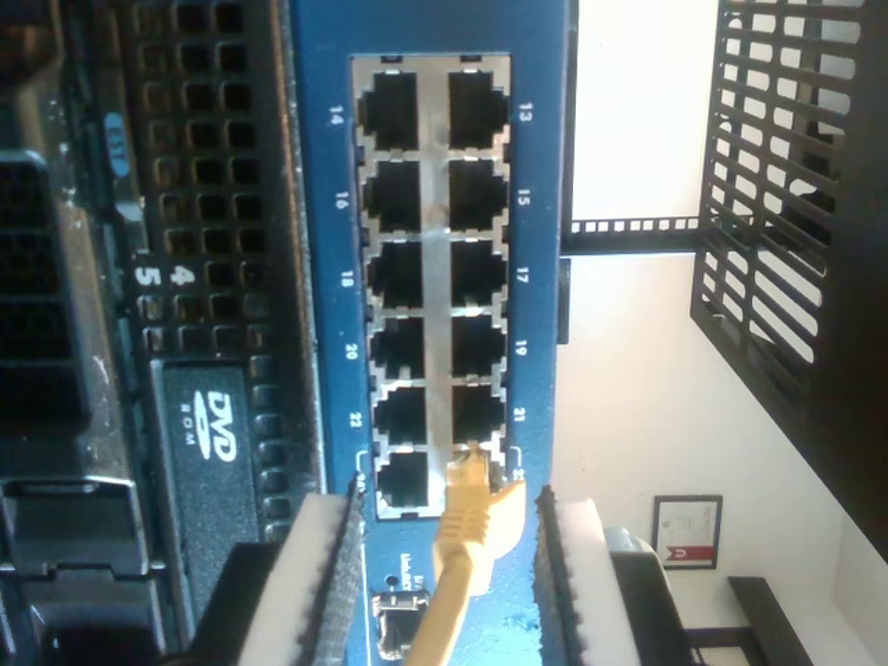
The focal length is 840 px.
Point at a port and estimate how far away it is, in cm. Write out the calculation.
Location: (479, 107)
Endpoints: (479, 71), (479, 147)
Size in pixels = 147 - 71 = 76 px
Physical size ≈ 1.2 cm
Depth = focal length · physical size / size in pixels = 840 · 1.2 / 76 = 13.3 cm
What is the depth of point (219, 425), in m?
0.15
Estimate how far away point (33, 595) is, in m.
0.16
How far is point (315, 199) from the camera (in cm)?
14.3
